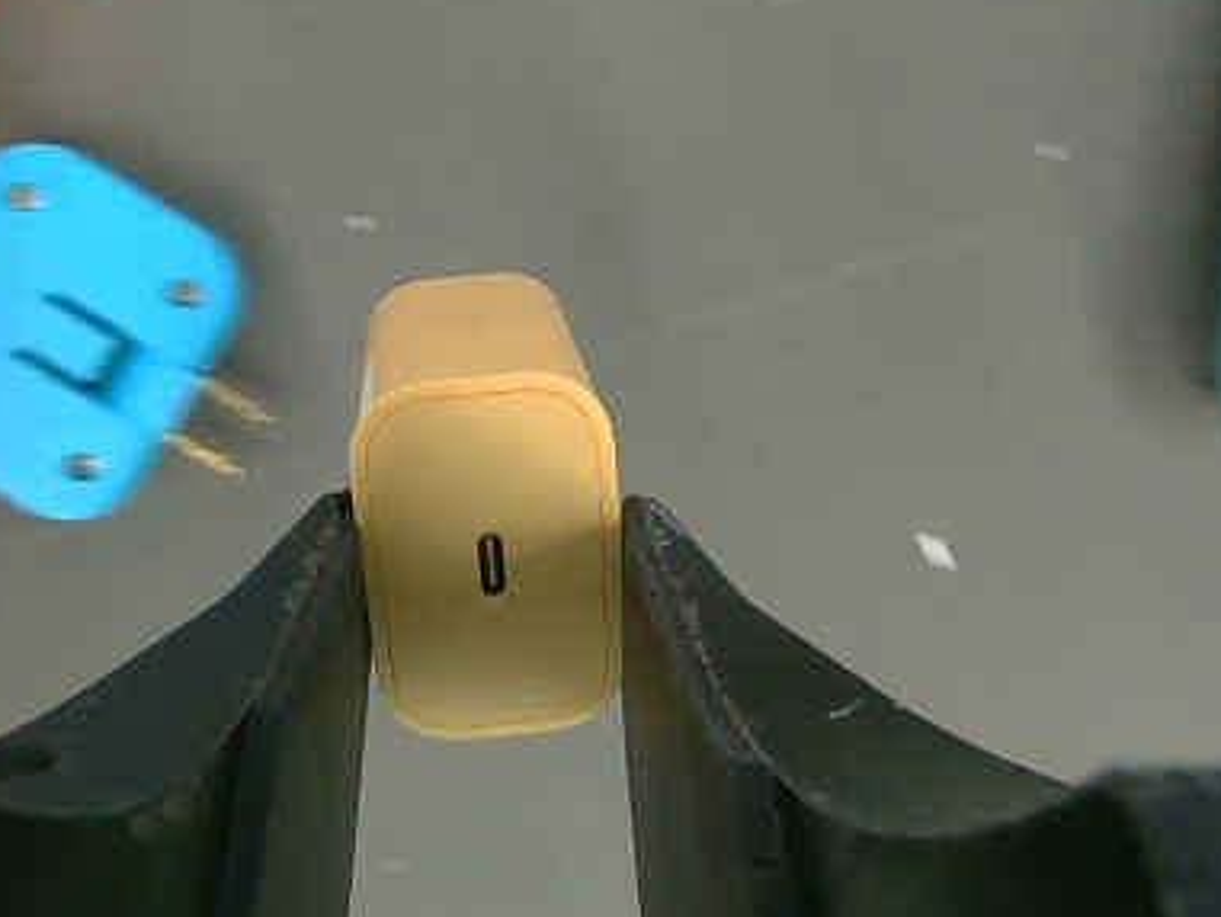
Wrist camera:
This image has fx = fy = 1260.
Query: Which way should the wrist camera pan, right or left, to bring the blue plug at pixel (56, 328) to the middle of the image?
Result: Left
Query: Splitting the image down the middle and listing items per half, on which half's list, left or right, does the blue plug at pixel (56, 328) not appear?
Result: Right
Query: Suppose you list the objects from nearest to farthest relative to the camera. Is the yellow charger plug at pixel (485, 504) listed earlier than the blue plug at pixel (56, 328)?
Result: Yes
